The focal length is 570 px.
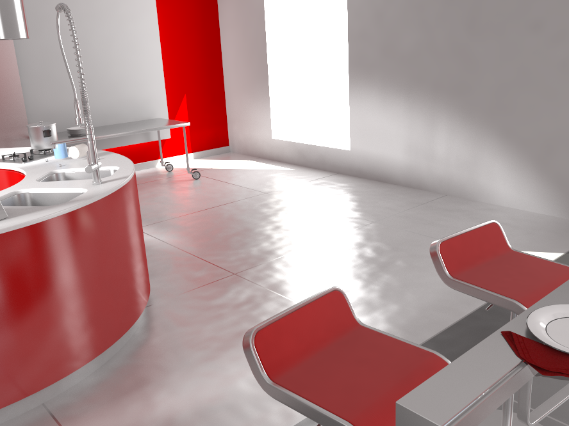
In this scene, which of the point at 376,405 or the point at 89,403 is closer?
the point at 376,405

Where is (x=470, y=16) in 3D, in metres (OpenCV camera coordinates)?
(1.65, -1.74, 4.97)

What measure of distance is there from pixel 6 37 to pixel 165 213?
2301 mm

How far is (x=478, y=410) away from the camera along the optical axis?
0.91m

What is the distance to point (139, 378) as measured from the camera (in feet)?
9.31

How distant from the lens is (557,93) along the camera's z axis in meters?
4.56

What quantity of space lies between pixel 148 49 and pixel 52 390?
5.05 m

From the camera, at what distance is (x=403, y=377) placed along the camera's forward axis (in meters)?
1.45

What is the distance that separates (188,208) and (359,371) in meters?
4.33

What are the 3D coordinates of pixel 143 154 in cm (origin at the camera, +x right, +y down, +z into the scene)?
(-183, -76, 744)

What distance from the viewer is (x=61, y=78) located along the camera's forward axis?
6292 millimetres

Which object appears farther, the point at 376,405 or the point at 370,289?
the point at 370,289

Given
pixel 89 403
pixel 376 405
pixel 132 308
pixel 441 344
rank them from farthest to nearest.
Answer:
1. pixel 132 308
2. pixel 441 344
3. pixel 89 403
4. pixel 376 405

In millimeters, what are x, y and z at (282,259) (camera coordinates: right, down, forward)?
(-11, 345, 4228)

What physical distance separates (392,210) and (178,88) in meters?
3.74

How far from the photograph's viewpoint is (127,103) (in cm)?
684

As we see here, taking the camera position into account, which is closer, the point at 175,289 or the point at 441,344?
the point at 441,344

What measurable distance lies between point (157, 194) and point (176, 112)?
1.81 meters

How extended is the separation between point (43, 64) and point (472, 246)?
5.47 m

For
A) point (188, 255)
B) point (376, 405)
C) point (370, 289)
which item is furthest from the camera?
point (188, 255)

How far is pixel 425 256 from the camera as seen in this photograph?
163 inches

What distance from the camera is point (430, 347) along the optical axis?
9.70 feet

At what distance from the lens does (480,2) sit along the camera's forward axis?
4.87 meters
